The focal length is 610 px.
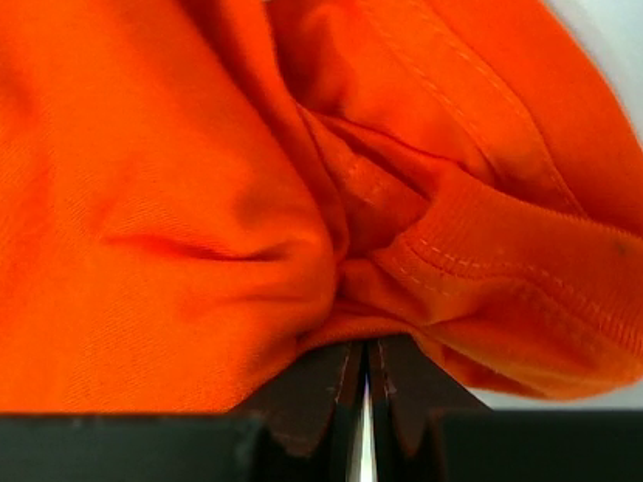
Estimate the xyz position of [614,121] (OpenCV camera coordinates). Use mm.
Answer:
(55, -23, 111)

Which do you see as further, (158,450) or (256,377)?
(256,377)

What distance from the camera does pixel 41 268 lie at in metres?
0.13

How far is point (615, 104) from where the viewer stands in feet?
0.36

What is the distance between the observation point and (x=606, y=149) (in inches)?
4.44

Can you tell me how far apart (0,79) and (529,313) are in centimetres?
11.4

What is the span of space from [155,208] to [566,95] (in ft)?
0.26

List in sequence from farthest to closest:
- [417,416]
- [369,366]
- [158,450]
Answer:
[369,366]
[417,416]
[158,450]

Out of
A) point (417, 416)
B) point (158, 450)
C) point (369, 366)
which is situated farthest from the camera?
point (369, 366)

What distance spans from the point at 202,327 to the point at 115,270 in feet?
0.07

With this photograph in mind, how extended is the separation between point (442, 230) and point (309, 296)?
2.8 cm

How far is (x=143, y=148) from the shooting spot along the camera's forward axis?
11.5cm

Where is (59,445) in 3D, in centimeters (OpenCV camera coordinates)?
(-1.4, 1.1, 3.4)

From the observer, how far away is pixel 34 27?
119mm

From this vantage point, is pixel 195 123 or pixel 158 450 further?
pixel 195 123

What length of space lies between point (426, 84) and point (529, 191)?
29 mm

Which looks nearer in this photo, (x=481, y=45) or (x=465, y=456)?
(x=465, y=456)

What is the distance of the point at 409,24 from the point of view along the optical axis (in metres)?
0.12

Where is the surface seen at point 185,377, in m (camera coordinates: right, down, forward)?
(-0.026, 0.026, 0.120)

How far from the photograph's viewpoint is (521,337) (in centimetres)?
12.1

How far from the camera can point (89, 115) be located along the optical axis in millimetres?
118

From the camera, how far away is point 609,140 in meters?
0.11

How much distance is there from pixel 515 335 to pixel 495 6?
64 mm
